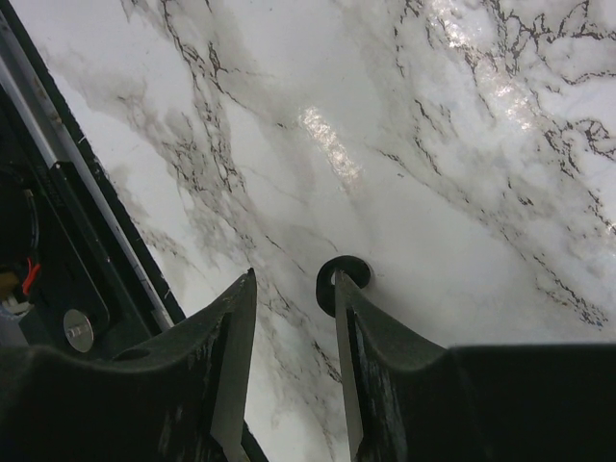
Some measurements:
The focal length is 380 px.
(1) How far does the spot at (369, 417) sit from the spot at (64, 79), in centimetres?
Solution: 26.2 cm
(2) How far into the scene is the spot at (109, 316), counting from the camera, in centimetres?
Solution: 23.6 cm
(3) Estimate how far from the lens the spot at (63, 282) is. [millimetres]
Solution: 250 mm
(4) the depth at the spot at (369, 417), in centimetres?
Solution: 6.8 cm
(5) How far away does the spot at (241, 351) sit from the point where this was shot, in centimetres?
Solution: 11.4 cm
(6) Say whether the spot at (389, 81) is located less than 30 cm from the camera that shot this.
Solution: Yes
